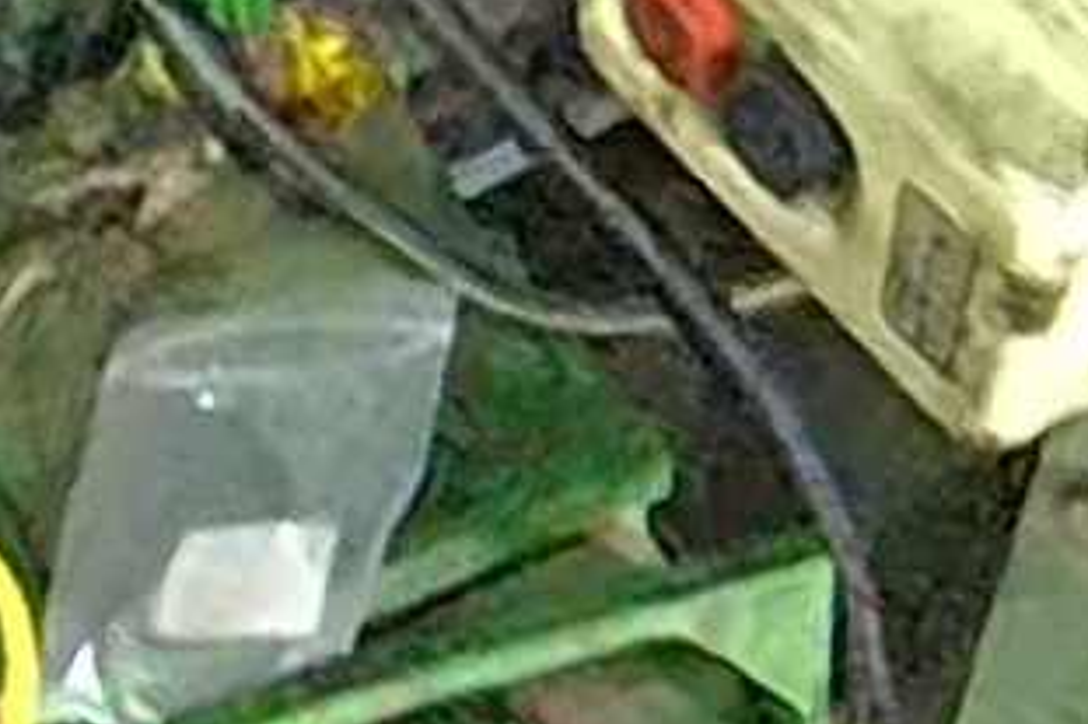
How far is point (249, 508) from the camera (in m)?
0.425
